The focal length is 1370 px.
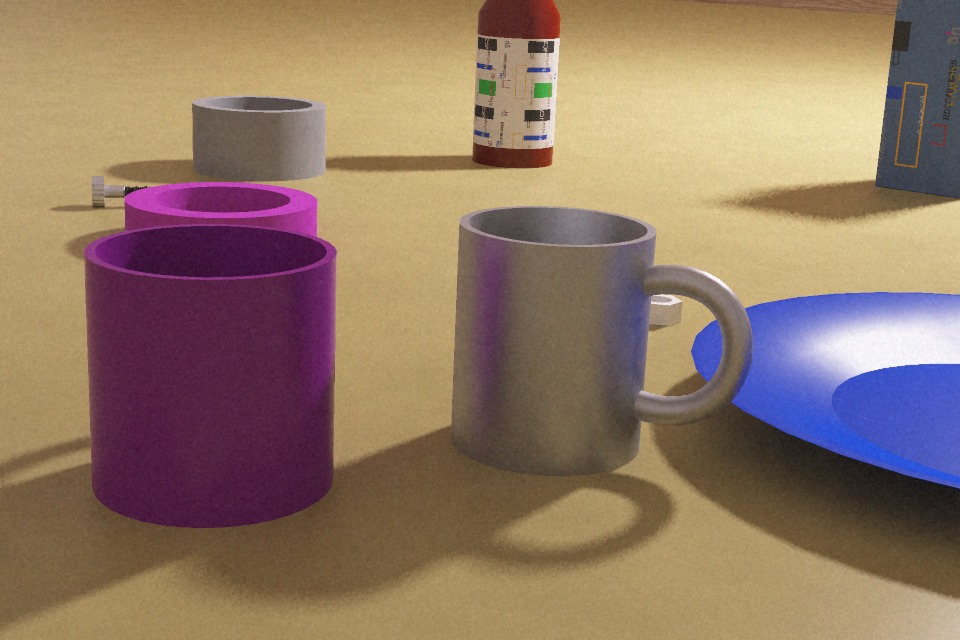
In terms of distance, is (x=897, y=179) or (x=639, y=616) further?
(x=897, y=179)

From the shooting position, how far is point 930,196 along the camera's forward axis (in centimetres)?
101.7

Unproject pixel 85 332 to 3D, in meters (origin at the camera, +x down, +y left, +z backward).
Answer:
(0.005, 0.170, -0.590)

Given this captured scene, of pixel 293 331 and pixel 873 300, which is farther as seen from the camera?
pixel 873 300

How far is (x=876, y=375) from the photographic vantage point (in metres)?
0.566

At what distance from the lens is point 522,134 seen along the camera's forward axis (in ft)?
3.448

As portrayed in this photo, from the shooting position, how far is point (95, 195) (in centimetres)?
83.6

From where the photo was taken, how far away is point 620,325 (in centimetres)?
44.9

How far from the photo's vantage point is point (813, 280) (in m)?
0.742

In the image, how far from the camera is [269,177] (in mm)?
957

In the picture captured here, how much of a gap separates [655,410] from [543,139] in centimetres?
62.2

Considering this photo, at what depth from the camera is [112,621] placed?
34.9 centimetres

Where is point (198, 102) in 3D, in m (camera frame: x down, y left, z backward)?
(-0.155, 0.201, -0.979)

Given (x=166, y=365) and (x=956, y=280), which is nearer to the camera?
(x=166, y=365)

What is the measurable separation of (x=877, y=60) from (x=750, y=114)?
0.919m

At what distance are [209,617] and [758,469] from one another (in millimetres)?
204

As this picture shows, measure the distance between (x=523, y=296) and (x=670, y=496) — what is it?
0.263 feet

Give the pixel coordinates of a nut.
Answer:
[665,310]
